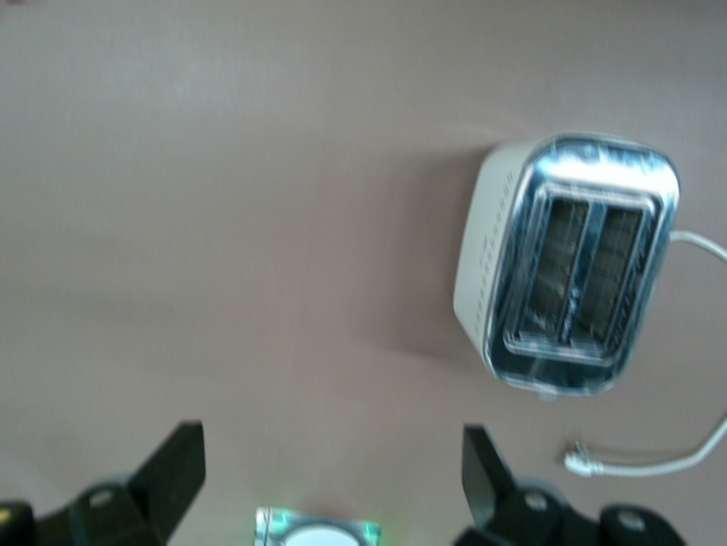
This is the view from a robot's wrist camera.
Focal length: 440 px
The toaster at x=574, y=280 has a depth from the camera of 42.0 cm.
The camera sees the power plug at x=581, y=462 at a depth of 64.9 cm.
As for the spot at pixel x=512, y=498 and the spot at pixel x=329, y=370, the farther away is the spot at pixel x=329, y=370.
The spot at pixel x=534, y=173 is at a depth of 39.1 cm.
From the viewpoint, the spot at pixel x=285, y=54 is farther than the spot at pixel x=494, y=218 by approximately 8.6 cm.
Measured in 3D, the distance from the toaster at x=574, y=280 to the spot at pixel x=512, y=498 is 35.7 cm.
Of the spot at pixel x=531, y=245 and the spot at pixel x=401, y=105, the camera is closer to the spot at pixel x=531, y=245.
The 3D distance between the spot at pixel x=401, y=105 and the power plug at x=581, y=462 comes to 57.2 cm.
